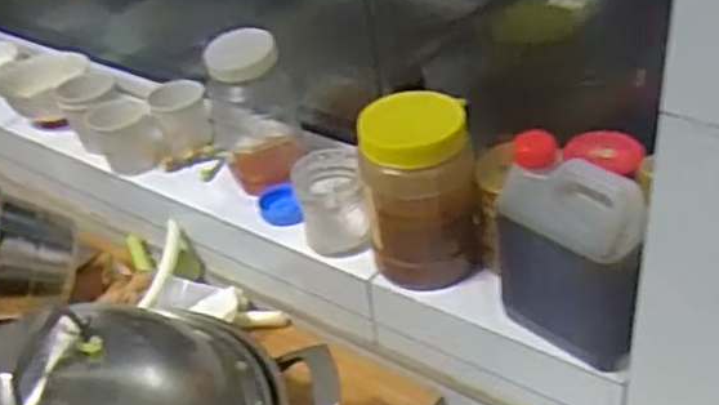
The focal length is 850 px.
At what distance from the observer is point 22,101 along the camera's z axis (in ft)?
3.69

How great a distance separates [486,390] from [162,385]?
0.29 metres

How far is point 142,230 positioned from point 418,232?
44.8 centimetres

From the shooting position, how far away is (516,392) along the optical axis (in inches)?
29.38

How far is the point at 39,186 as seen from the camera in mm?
1214

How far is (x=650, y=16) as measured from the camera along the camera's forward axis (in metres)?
0.78

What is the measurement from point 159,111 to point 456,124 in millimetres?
478

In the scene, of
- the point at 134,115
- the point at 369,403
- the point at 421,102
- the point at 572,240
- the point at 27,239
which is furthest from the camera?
the point at 134,115

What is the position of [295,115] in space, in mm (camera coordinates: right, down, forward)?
(-74, -102, 1040)

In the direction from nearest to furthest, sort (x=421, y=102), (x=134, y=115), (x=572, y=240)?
(x=572, y=240)
(x=421, y=102)
(x=134, y=115)

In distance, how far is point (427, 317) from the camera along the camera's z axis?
78.5cm

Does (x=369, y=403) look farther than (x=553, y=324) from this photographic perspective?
Yes

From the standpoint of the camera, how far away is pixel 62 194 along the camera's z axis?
116.1cm

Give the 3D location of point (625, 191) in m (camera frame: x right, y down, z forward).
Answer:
(0.190, -0.008, 0.596)

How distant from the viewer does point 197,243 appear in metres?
0.99

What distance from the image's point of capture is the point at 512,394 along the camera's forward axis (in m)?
0.75

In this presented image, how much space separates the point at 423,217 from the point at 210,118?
0.45 m

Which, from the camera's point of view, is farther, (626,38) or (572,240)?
(626,38)

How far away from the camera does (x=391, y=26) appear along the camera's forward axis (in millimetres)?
1057

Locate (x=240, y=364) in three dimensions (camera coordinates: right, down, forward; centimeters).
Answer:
(-10.3, 14.1, 74.2)

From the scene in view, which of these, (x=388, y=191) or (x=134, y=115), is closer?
(x=388, y=191)

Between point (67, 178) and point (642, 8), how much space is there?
0.74 meters

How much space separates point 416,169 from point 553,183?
0.415ft
